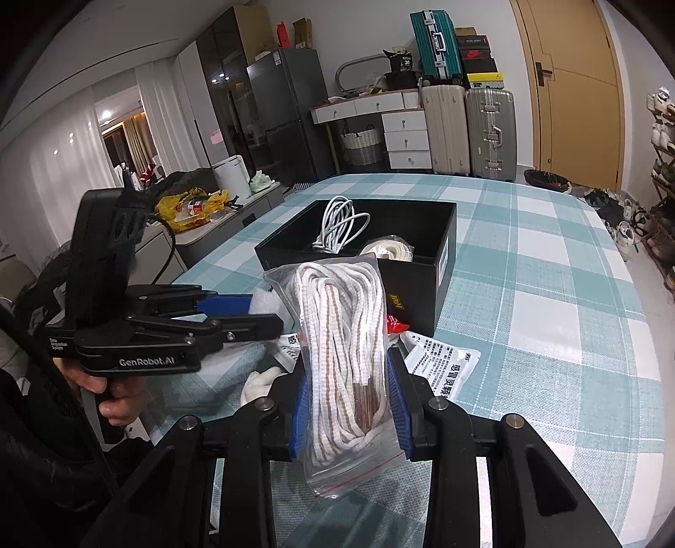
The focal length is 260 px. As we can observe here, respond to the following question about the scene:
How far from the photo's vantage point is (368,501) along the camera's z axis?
0.394 ft

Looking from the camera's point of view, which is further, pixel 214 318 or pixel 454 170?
pixel 454 170

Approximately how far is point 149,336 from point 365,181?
587 mm

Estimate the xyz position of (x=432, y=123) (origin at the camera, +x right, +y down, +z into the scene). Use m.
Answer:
(0.588, -1.210, 1.502)

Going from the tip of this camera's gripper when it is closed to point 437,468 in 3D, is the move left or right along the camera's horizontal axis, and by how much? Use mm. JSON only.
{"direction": "right", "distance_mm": 21}

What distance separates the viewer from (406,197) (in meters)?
0.464

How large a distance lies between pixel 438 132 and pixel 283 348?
1.914m

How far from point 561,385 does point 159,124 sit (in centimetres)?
416.4

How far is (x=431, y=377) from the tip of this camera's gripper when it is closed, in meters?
0.080

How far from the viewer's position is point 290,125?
2002 millimetres

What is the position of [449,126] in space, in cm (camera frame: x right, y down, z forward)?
(69.6, -116.8, 145.4)

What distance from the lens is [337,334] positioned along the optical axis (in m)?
0.113

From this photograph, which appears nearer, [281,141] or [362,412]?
[362,412]

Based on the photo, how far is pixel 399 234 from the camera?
285 millimetres

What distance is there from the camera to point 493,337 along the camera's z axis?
0.195 meters

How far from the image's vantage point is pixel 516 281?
0.239 m

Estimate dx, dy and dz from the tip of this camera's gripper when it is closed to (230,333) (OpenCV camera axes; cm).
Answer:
(-7.8, -1.0, 2.4)

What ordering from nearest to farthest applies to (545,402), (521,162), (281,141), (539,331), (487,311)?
(545,402), (539,331), (487,311), (521,162), (281,141)

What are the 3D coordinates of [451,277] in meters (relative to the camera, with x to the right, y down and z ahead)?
(0.110, -0.017, 0.266)

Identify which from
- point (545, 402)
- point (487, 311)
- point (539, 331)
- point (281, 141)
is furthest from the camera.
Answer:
point (281, 141)

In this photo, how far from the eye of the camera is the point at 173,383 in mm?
219

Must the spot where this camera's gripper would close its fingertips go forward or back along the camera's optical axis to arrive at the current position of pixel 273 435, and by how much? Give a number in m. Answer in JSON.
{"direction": "back", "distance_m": 0.063}

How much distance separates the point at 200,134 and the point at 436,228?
11.969ft

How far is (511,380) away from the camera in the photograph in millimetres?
161

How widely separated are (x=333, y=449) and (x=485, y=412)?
0.382 ft

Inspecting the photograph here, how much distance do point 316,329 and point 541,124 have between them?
2441mm

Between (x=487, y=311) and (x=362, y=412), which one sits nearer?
(x=362, y=412)
